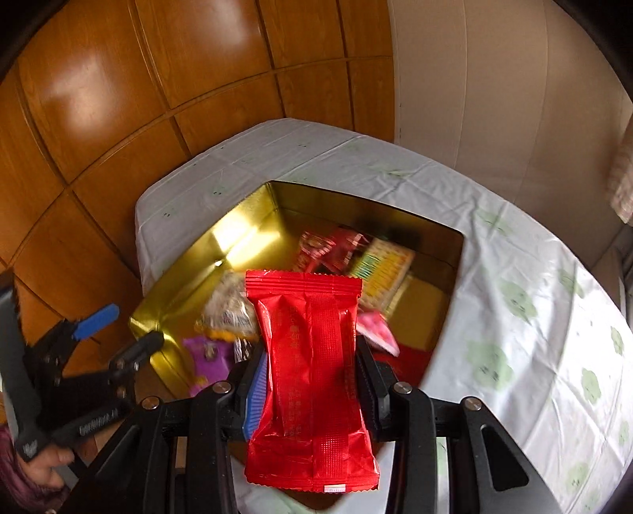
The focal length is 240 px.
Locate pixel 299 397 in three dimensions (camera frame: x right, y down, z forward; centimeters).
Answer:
(-0.5, 5.3, 9.7)

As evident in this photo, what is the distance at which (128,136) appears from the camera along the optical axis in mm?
460

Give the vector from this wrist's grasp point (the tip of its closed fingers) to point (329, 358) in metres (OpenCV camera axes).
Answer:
(0.007, 0.000, -0.027)

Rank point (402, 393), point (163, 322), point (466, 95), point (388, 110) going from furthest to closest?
1. point (388, 110)
2. point (466, 95)
3. point (163, 322)
4. point (402, 393)

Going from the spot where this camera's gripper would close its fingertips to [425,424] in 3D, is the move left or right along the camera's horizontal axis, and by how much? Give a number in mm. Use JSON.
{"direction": "right", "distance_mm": 33}

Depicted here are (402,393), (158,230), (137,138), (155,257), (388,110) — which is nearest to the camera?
(402,393)

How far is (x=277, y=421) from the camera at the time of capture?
0.306ft

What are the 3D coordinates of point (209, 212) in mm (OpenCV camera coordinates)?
(-177, -111, 390)

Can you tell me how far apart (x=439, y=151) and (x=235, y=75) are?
3.638ft

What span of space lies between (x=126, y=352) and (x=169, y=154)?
70.0 centimetres

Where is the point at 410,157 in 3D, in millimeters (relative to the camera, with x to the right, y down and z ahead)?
(193, -230, 402)

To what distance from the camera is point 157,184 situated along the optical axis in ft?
1.78

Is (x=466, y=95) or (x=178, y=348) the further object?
(x=466, y=95)

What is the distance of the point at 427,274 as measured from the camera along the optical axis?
24.8cm

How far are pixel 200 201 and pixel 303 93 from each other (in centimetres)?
67.8

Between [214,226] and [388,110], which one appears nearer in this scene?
[214,226]

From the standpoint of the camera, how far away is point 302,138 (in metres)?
0.52

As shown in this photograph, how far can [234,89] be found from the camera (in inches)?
23.00

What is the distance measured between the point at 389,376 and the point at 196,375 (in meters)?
0.18

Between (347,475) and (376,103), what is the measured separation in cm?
139.1

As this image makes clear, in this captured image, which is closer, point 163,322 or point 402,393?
point 402,393

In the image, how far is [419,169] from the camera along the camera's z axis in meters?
0.37

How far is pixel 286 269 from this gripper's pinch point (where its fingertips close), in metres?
0.17

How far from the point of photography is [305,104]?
0.79m

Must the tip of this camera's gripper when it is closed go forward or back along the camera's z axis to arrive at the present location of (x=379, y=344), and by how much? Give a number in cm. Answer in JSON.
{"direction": "forward", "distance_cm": 4.3}

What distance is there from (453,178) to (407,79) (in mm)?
1083

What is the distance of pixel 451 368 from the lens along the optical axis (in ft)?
0.61
